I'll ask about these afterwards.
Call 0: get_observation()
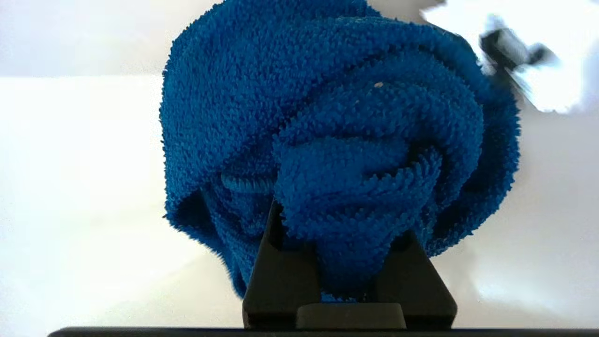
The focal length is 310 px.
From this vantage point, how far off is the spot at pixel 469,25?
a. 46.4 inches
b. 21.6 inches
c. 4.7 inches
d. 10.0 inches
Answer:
c
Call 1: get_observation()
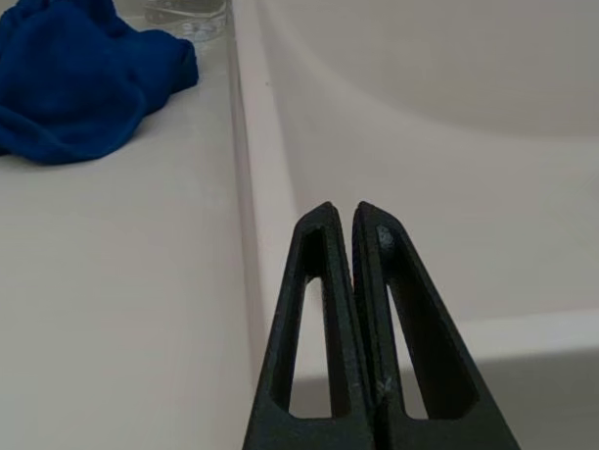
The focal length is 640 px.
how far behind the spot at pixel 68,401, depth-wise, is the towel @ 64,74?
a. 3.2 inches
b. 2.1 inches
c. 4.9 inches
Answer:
c
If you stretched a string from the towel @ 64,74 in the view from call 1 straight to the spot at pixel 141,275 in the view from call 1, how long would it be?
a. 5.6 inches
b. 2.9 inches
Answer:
a
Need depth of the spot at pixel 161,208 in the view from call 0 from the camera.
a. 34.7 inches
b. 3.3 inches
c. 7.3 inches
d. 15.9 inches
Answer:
c
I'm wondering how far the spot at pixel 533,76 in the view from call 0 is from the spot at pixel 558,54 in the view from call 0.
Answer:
0.4 inches
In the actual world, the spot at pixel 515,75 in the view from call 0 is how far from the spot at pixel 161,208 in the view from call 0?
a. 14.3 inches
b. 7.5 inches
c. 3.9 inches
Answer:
b
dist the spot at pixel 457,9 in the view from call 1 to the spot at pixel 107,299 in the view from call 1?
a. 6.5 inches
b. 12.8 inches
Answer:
b
